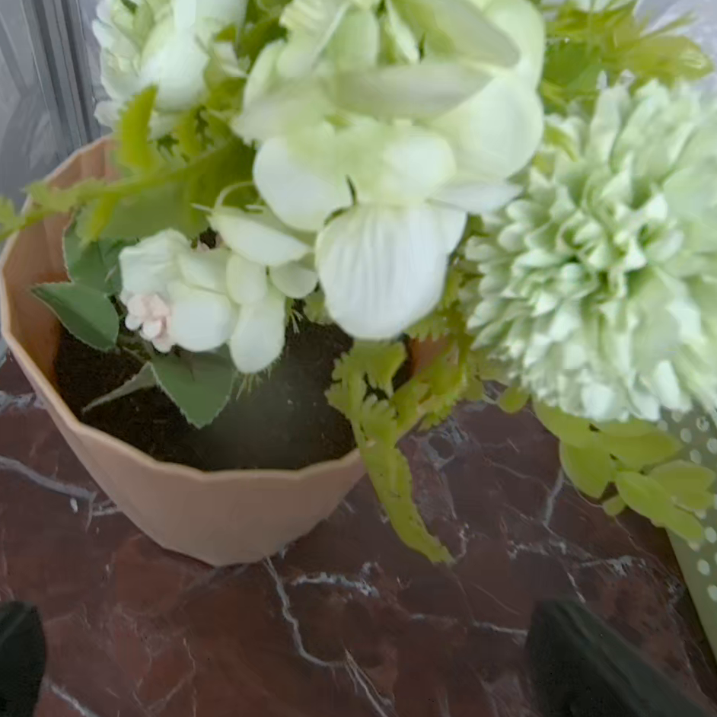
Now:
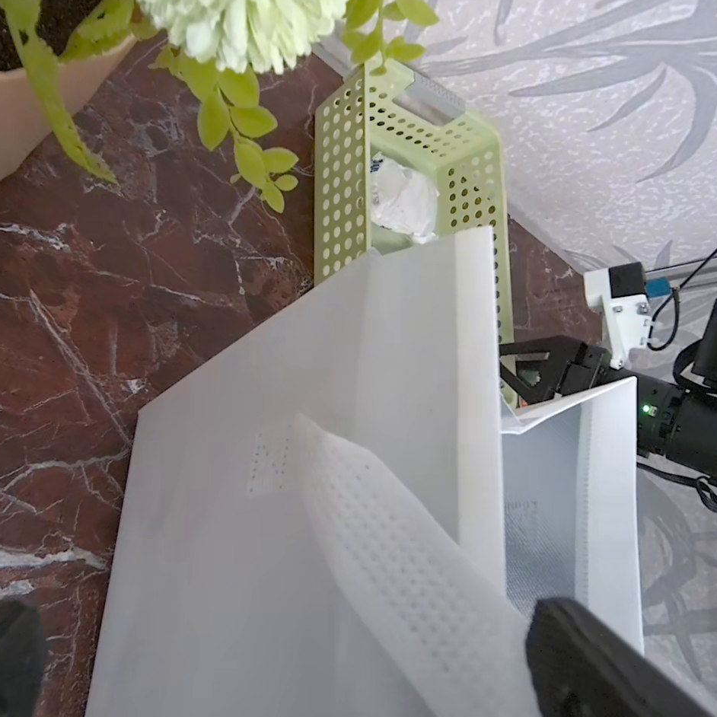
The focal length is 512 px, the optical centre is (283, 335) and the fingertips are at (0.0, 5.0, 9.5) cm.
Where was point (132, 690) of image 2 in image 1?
out of view
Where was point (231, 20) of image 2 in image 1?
[655, 372]
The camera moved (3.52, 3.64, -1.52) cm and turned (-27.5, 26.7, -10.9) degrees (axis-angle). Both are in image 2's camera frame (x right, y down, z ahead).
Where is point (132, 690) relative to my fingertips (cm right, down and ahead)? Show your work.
Same point in image 1: out of view, so can't triangulate
Depth by eye ≈ 27.6 cm
Right of the camera ≈ -8.2 cm
Down from the camera ≈ 18.0 cm
Offset = (right, down, depth) − fingertips = (-8.2, 18.0, 27.6) − (0.0, 5.0, 9.5) = (-8.2, 13.0, 18.1) cm
If I closed now, would that point be between the fingertips? no
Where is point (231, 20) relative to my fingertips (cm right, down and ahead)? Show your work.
Same point in image 1: (655, 372)
Lens distortion: small
With the camera's turn undone = (655, 372) rotated by (27.5, -26.7, 10.9) degrees = (386, 170)
Parallax in x = 386 − 231 = 155 px
Pixels from centre = 386 − 283 = 103 px
Depth = (focal length × move right − pixels from centre × move ahead) / parallax = (512 × 3.52 − 103 × (-1.52)) / 155 = (1802.24 − (-156.56)) / 155 = 1958.8 / 155 = 12.6 cm
Right of the camera ≈ -1.3 cm
Down from the camera ≈ -7.3 cm
Offset = (right, down, depth) − fingertips = (-1.3, -7.3, 12.6) − (0.0, 5.0, 9.5) = (-1.3, -12.3, 3.1) cm
If I closed now, would that point be between the fingertips? no
